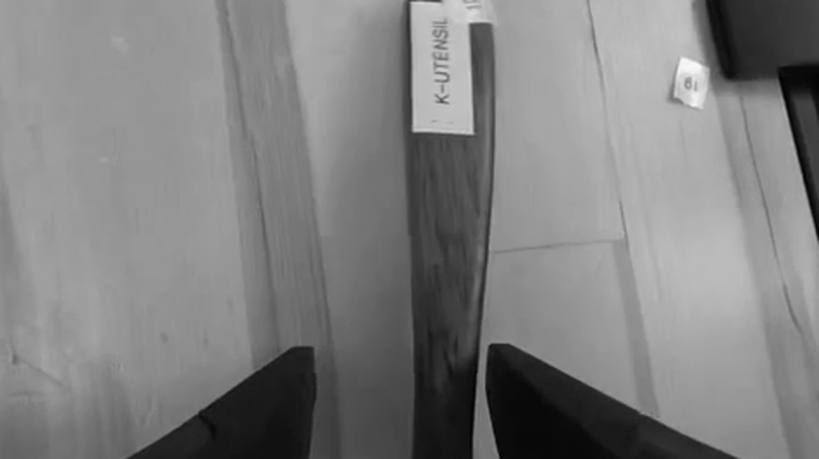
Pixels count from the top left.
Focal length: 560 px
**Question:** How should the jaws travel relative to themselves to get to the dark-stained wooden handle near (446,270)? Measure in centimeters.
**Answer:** right by 0.8 centimetres; up by 2.0 centimetres; forward by 0.3 centimetres

